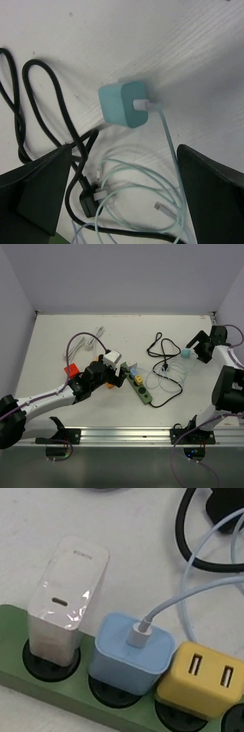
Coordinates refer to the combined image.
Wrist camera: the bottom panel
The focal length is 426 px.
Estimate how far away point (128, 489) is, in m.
0.355
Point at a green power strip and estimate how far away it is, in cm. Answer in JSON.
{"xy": [9, 643], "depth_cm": 27.1}
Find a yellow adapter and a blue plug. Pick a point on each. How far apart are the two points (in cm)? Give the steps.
Yellow adapter: at (203, 681), depth ≈ 22.5 cm
Blue plug: at (131, 657), depth ≈ 22.8 cm
Gap across the image ≈ 4.0 cm
Depth gap = 22.8 − 22.5 = 0.3 cm
Total distance = √(gap across the image² + depth gap²) = √(4.0² + 0.3²) = 4.0 cm
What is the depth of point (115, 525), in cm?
34.2
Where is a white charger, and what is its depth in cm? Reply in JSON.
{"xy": [67, 599], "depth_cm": 22.0}
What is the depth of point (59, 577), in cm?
22.3
